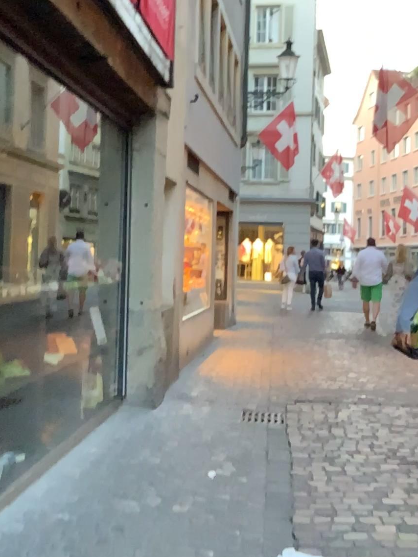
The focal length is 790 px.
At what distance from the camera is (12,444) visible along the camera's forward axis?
4637mm

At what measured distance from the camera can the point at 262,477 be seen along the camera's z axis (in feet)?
16.1

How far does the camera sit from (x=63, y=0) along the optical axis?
158 inches

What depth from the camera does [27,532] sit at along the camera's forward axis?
3762mm

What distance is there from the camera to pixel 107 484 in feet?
15.1

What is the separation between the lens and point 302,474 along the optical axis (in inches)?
197
